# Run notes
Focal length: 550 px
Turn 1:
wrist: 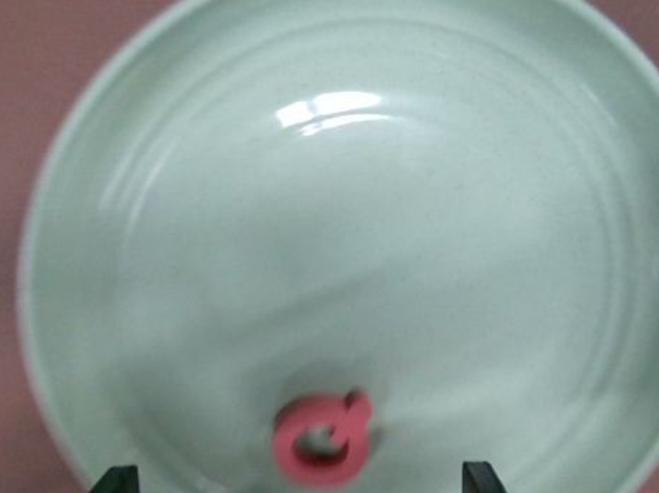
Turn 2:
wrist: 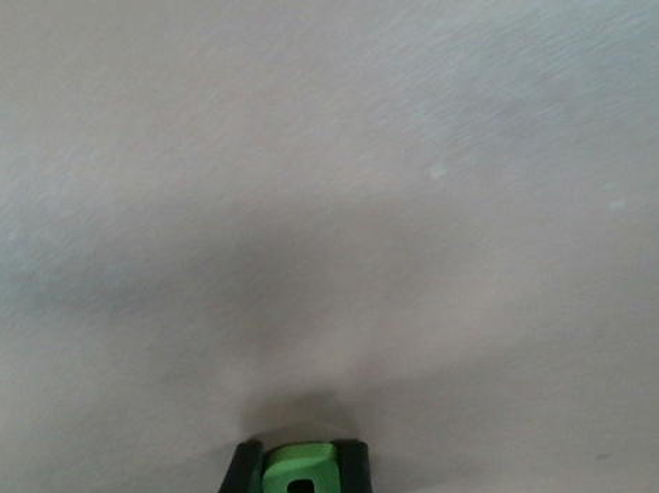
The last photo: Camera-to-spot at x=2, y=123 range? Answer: 145 millimetres
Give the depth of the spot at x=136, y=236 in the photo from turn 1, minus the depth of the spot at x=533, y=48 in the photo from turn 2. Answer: 24 millimetres
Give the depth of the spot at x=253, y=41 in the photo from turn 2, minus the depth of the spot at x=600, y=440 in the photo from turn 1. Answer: -33 millimetres
